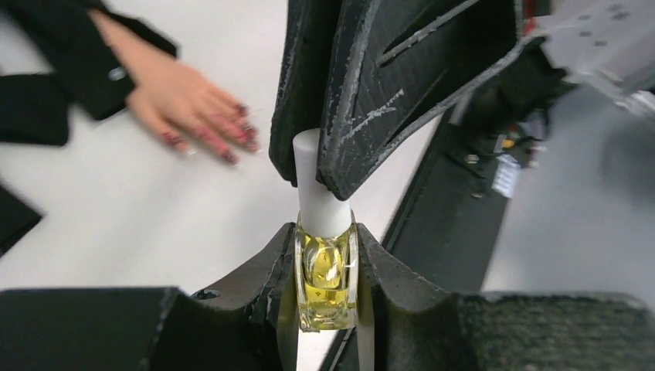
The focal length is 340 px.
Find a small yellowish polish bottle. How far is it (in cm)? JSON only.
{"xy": [326, 255], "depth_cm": 11.4}
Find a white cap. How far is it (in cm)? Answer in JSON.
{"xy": [326, 216], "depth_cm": 10.9}
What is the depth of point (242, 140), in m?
0.387
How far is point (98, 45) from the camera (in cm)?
34.6
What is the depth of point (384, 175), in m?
0.445
